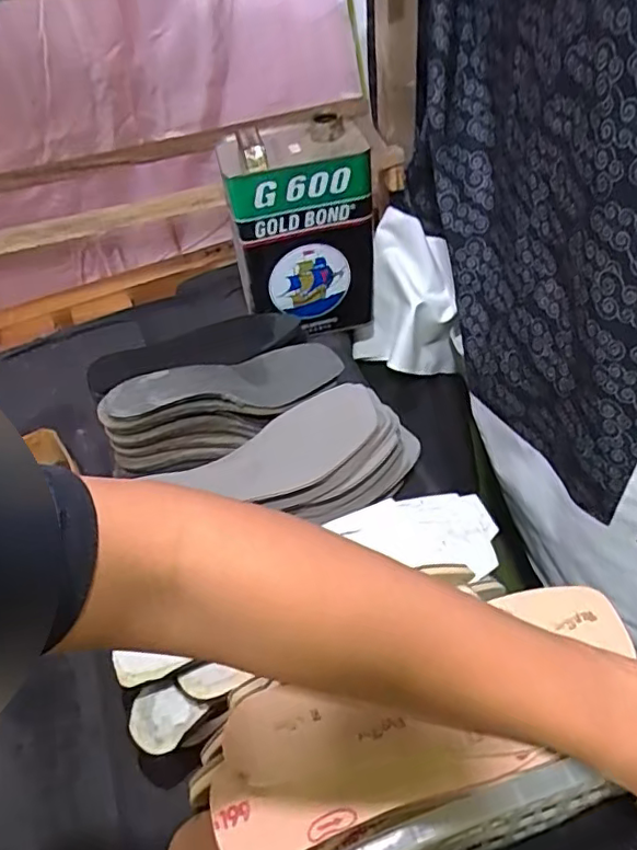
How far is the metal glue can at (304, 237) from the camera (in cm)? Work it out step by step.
Edge pixels: (318, 114), (317, 333)
Physical span ~ 27.5 cm
Span in the image = sqrt((318 - 317)**2 + (333 - 114)**2) = 219 px
Focal length ~ 620 px
Depth = focal length * physical span / span in the image = 620 * 27.5 / 219 = 77.9 cm
